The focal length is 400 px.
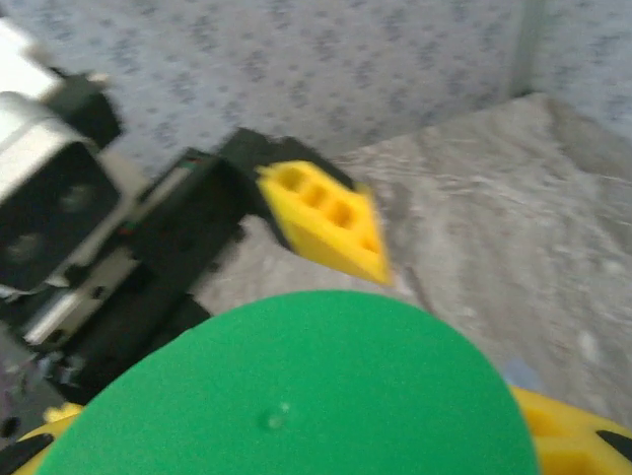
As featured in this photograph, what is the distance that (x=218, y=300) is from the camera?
1.694 feet

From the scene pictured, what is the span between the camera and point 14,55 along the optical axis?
0.10 m

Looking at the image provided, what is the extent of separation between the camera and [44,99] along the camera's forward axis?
0.329ft

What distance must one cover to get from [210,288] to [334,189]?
0.41 meters

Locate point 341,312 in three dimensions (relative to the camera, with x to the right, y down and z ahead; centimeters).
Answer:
(0.4, 1.2, 6.2)

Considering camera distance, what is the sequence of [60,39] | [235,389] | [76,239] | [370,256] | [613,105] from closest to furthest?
[235,389], [76,239], [370,256], [60,39], [613,105]

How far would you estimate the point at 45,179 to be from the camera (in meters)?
0.10

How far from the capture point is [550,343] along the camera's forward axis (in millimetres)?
396

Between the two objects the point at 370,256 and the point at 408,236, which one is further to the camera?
the point at 408,236

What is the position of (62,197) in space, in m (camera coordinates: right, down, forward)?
(-0.066, -0.010, 0.102)

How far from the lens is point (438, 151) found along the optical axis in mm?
642

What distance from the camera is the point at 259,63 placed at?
0.61m

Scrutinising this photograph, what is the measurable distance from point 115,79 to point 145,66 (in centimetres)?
4.9

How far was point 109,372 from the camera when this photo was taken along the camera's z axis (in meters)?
0.16

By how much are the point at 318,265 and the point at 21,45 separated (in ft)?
1.43

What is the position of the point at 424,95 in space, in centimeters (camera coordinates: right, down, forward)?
(20.0, -26.2, 72.9)

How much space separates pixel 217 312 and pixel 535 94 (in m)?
0.66

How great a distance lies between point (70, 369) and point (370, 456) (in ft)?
0.48

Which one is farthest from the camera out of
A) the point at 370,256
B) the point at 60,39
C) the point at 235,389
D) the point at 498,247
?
the point at 60,39

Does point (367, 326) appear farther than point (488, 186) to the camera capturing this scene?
No

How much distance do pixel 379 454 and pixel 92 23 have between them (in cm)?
64.6

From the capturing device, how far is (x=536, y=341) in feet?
1.31

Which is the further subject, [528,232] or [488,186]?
[488,186]
